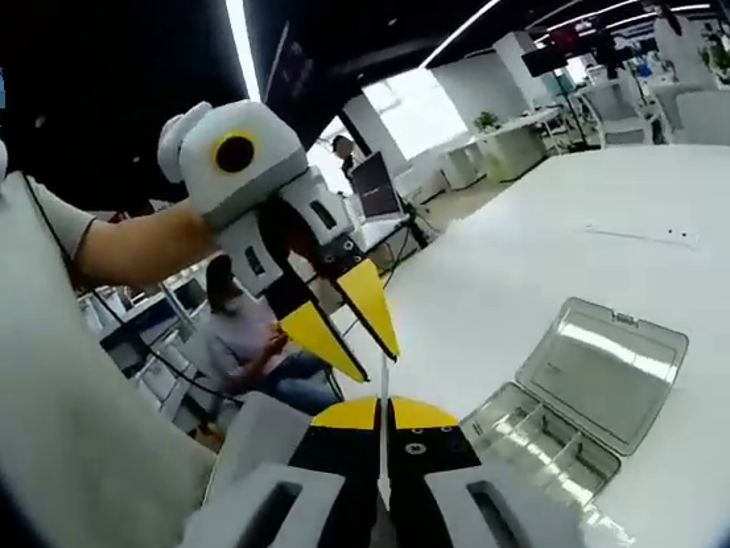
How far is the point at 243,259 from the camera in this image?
0.16 m

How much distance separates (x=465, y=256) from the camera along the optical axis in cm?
68.1

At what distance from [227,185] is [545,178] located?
1034mm

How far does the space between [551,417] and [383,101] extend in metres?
5.13

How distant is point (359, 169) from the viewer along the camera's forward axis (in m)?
1.07

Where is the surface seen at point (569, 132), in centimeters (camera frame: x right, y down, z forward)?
(311.9, -217.4, 300.0)

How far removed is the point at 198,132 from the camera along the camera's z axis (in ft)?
0.39

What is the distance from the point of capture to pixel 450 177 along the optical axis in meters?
4.55

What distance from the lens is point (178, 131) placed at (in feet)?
0.42

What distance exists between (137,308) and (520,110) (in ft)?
20.90

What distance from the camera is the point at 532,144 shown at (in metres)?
3.34

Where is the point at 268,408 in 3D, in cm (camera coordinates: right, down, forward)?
(-12.8, 17.8, 32.2)

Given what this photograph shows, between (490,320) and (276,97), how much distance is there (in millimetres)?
1115

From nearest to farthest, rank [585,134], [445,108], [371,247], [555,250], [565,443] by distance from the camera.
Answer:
[565,443]
[555,250]
[371,247]
[585,134]
[445,108]

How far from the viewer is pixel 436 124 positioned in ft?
14.38

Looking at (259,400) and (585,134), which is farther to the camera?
(585,134)

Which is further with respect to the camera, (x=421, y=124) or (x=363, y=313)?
(x=421, y=124)
